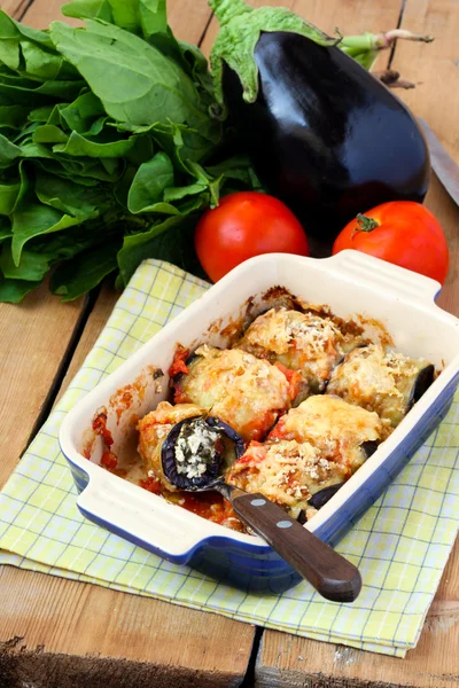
Question: Teleop here, how wide is the baked eggplant roll at (x=309, y=453) so I can set the jaws? (in mm)
Answer: 57

Question: Teleop here, how wide is the wooden spoon handle at (x=298, y=547) so I can set the jaws? (in mm)
Answer: 20

Question: Before I go further, how long is the baked eggplant roll at (x=309, y=453)? (in mm)
Answer: 94

Question: At what distance from the camera does the red tomato at (x=399, y=237) appear? (in mm)
Answer: 1029

